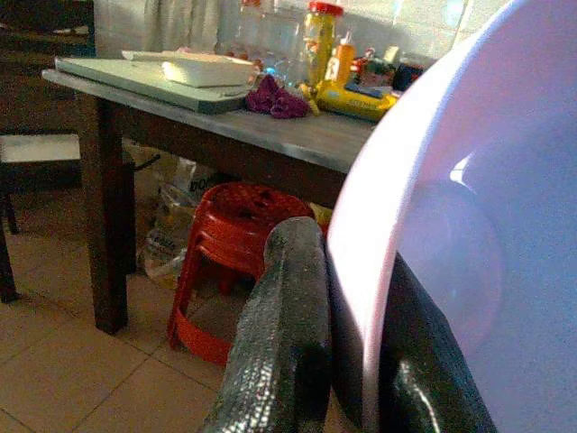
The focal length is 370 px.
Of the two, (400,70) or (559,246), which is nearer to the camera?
(559,246)

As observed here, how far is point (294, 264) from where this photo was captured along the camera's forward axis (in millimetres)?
71

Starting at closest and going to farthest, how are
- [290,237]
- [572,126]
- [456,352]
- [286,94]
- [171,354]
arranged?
[456,352], [290,237], [572,126], [286,94], [171,354]

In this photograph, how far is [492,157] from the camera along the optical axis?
129 millimetres

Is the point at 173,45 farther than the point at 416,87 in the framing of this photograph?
Yes

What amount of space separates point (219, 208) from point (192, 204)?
23.1 cm

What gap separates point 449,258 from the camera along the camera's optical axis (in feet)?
0.428

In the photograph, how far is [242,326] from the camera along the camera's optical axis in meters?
0.063

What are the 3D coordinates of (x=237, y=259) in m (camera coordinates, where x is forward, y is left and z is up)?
(0.835, 0.114, -0.110)

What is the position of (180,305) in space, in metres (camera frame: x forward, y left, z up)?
(0.964, 0.281, -0.249)

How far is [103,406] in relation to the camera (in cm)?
87.1

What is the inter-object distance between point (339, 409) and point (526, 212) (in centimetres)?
11.0

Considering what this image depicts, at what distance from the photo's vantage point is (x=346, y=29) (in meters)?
1.120

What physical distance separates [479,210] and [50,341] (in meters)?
1.169

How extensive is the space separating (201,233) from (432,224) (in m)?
0.779

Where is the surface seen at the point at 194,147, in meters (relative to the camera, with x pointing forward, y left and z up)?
(0.657, 0.167, 0.114)

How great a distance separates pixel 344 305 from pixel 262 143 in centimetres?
52.7

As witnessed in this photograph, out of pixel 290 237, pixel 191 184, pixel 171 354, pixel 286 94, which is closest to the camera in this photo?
pixel 290 237

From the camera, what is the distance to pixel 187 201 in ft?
3.541

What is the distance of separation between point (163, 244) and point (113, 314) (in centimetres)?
26.3

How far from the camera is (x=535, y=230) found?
0.134 metres

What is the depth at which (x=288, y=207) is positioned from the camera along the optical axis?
36.97 inches
